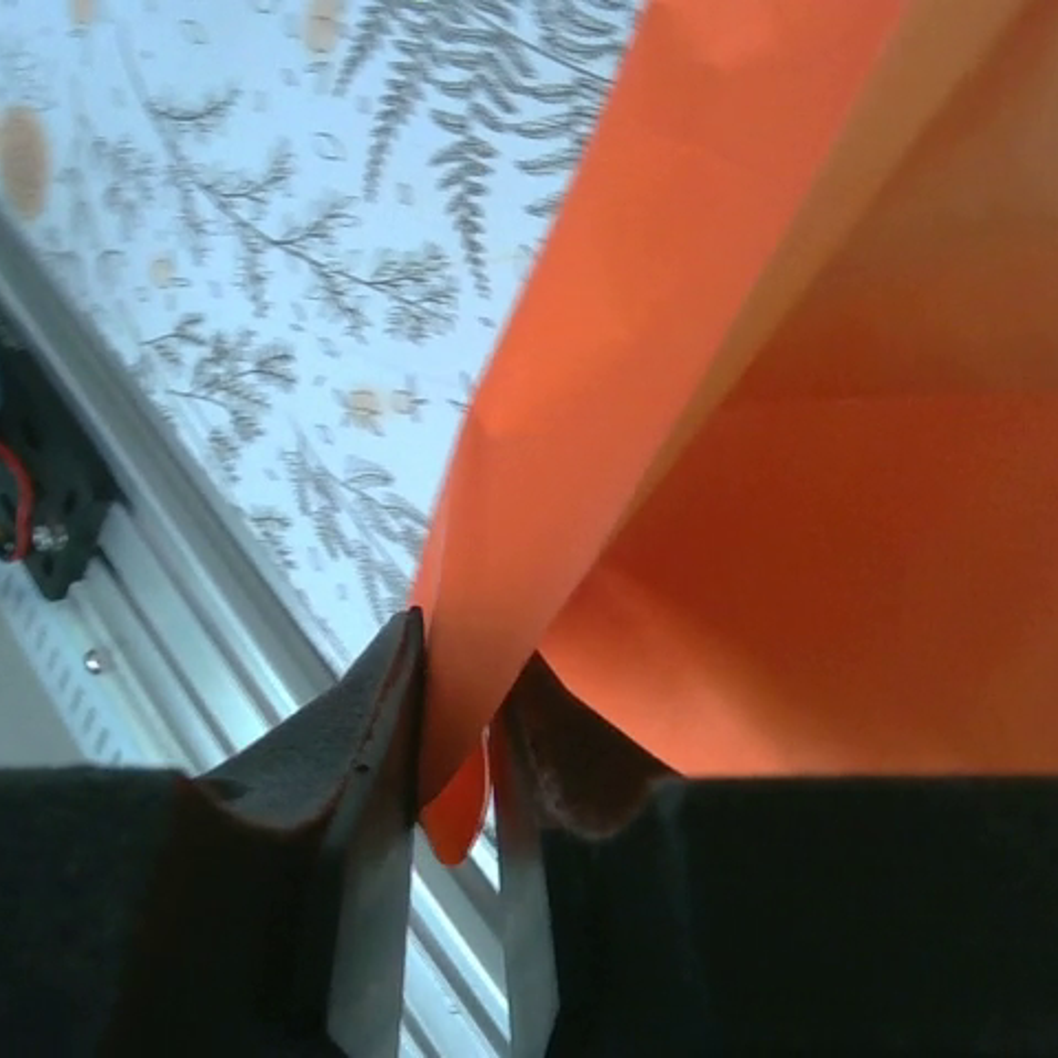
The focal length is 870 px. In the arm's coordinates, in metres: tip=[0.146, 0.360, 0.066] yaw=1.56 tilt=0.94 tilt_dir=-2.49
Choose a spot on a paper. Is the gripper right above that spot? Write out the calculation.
Paper: at (812, 530)
Where the gripper would land: (612, 580)
Error right in the picture ≈ 0.047 m
Error up in the picture ≈ 0.019 m
Picture right, in the arm's axes = (cos(yaw), sin(yaw)) = (cos(1.56), sin(1.56)) = (0.011, 1.000)
Picture up, in the arm's axes = (-sin(yaw), cos(yaw)) = (-1.000, 0.011)
Move = error right × picture right + error up × picture up = 0.047 × (0.011, 1.000) + 0.019 × (-1.000, 0.011) = (-0.018, 0.047) m
New position = tip + move = (0.146, 0.360) + (-0.018, 0.047) = (0.128, 0.407) m
Length of the move = √((-0.018)² + 0.047²) = 0.050 m
Lined up (within 0.02 m)? 0.050 ≥ 0.02, so no
